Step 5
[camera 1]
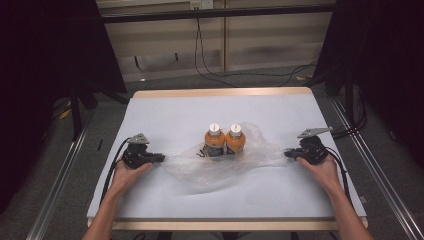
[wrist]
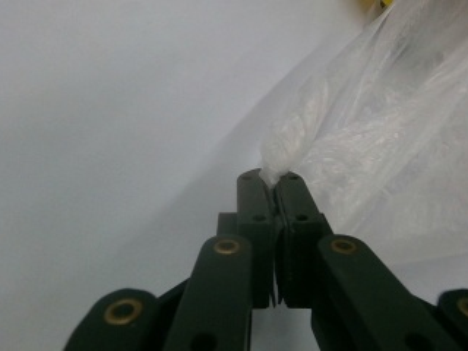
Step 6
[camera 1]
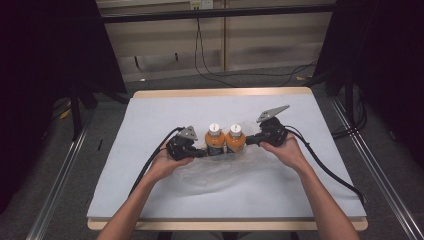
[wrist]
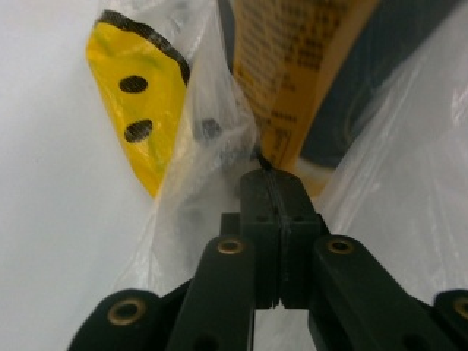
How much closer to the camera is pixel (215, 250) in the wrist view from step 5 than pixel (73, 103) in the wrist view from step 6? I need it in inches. 3.8
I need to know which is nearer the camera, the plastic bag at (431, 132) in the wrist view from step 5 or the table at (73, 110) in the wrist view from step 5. table
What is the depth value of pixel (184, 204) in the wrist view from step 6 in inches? 4.7
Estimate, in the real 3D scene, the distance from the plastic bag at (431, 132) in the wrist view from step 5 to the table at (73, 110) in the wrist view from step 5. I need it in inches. 6.7
